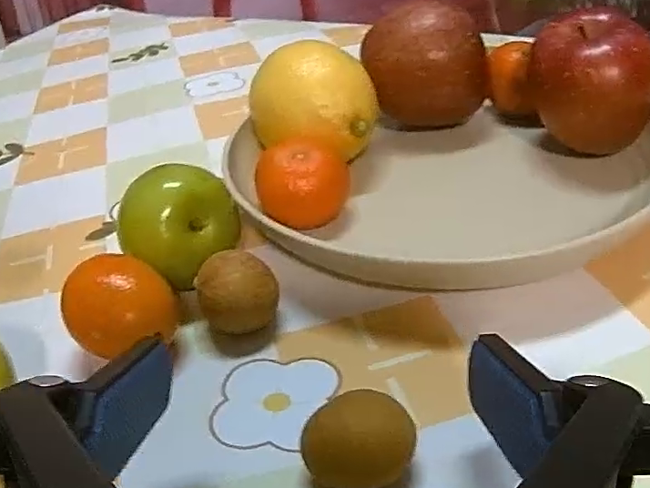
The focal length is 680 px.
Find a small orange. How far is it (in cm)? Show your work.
Pixel: (300, 177)
Edge pixels: (255, 184), (350, 184)
Apparent size = 350 - 255 = 95 px
True size ≈ 3.6 cm
Distance = focal length * true size / apparent size = 680 * 3.6 / 95 = 25.8 cm
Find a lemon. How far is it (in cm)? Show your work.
Pixel: (310, 91)
Edge pixels: (251, 87), (378, 108)
Apparent size = sqrt((378 - 251)^2 + (108 - 87)^2) = 129 px
True size ≈ 5.7 cm
Distance = focal length * true size / apparent size = 680 * 5.7 / 129 = 30.0 cm
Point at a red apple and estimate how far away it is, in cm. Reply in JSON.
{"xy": [594, 66], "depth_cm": 25.2}
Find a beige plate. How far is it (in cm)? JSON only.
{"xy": [472, 206], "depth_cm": 26.7}
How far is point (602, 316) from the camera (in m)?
0.205
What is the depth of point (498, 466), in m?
0.163
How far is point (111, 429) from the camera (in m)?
0.105
